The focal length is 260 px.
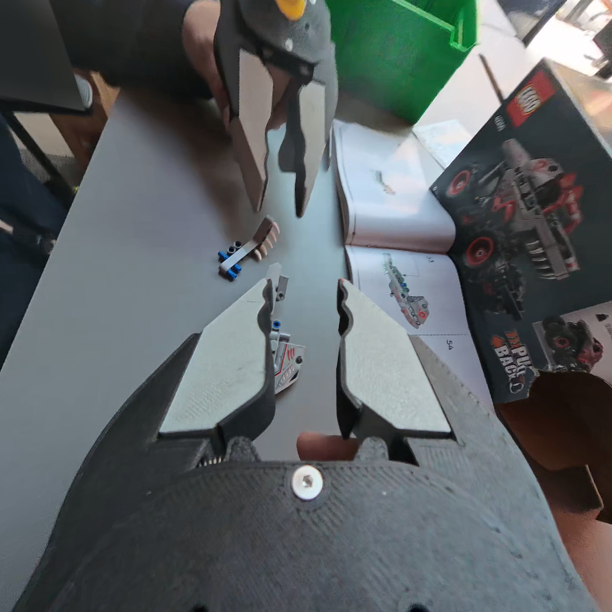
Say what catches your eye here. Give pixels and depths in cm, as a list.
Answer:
- assembly (286,360): 19.3 cm
- green bin (397,49): 31.2 cm
- toothed beam (251,246): 23.2 cm
- dark set box (529,231): 21.3 cm

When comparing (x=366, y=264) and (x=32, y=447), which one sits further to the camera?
(x=366, y=264)

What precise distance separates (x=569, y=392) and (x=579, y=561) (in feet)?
0.426

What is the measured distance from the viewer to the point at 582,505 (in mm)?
223

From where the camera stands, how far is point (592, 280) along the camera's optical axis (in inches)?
6.86

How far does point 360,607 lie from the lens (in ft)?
0.120

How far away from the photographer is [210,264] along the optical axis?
0.734 feet

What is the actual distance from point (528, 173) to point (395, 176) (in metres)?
0.140

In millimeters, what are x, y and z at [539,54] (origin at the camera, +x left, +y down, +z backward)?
(-2424, -2610, -2670)

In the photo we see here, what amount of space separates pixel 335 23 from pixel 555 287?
0.374m

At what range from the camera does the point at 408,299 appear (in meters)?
0.257

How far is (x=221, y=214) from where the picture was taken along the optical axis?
24.5 cm

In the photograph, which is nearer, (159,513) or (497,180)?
(159,513)

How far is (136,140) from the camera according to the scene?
0.829 feet

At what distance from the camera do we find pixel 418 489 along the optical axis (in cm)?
4.9

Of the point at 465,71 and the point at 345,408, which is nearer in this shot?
the point at 345,408

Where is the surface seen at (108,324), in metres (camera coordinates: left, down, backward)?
(0.144, 0.013, -0.187)

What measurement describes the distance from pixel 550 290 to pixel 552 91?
156 millimetres
